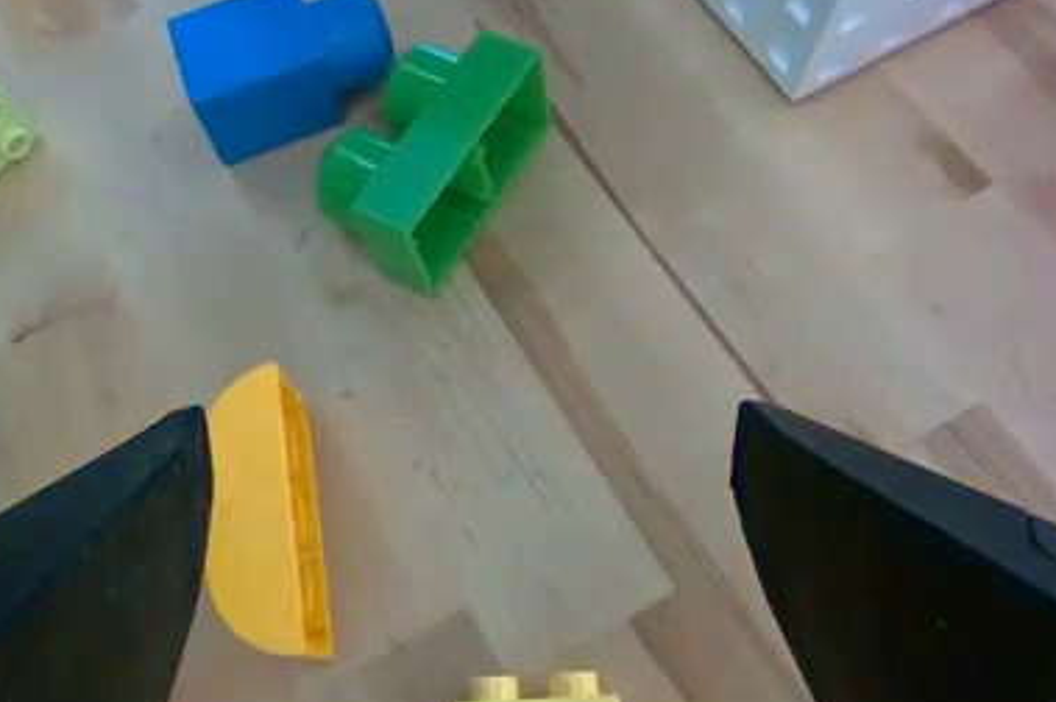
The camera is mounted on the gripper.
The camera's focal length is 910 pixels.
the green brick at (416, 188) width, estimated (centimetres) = 4
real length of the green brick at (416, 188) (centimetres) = 7
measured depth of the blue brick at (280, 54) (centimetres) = 25
